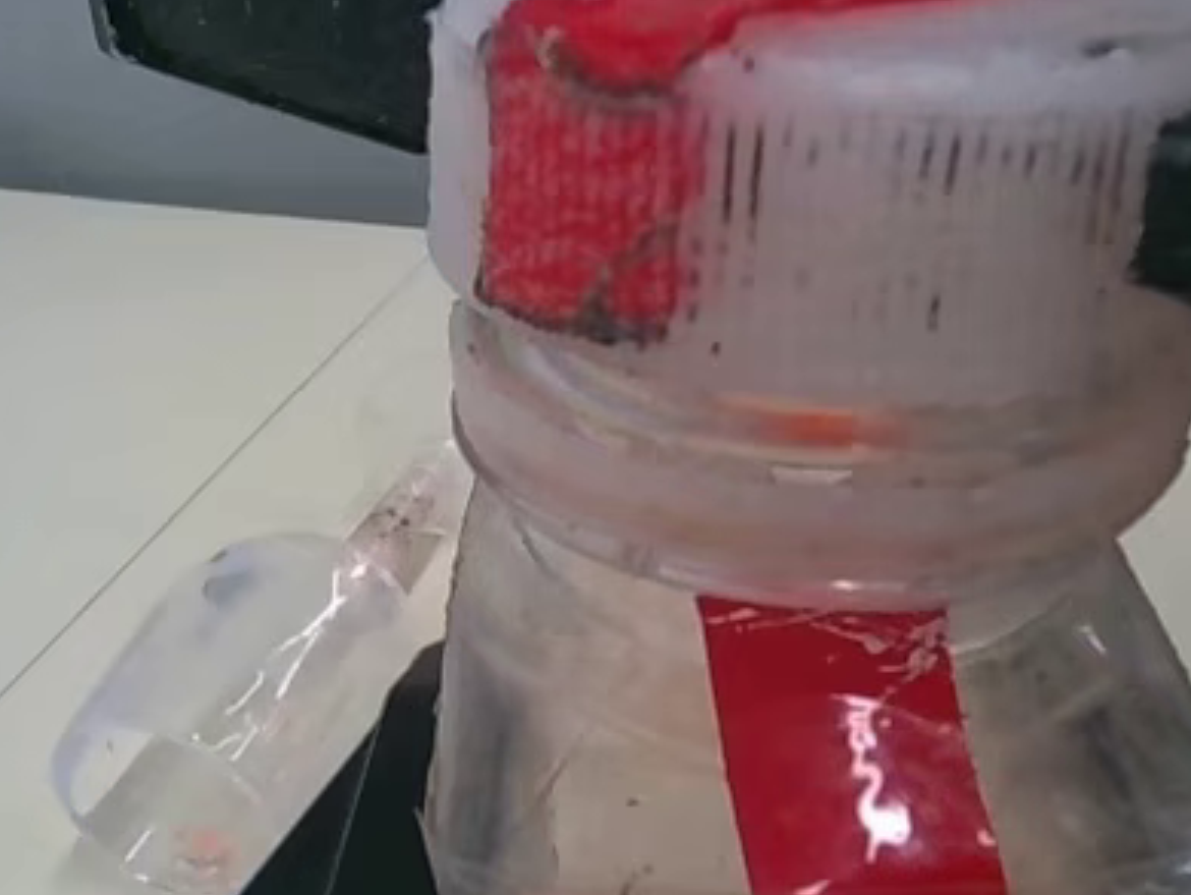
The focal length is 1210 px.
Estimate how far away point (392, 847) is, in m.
0.066
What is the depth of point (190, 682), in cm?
30.8
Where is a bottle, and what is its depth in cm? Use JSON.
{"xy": [835, 829], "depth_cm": 5.6}
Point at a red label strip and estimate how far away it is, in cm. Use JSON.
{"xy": [850, 768], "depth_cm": 5.7}
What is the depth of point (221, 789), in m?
0.302
